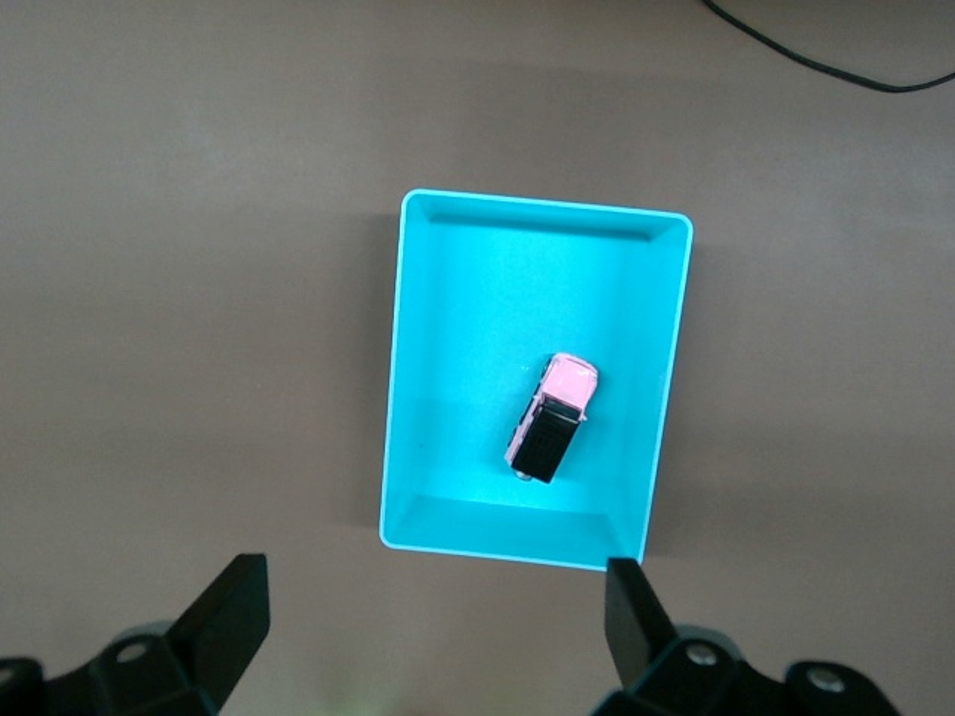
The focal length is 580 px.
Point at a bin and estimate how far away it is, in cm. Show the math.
Position in the image: (393, 390)
Edge pixels: (391, 368), (669, 395)
Apparent size = √((669 - 391)² + (395 - 368)²) = 279 px
Physical size ≈ 24.4 cm
Distance = focal length · physical size / apparent size = 580 · 24.4 / 279 = 50.7 cm
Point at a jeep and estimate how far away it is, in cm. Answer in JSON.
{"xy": [549, 416], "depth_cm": 55.7}
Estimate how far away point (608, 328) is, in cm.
58.7
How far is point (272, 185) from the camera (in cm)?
57.7
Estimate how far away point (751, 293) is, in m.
0.574
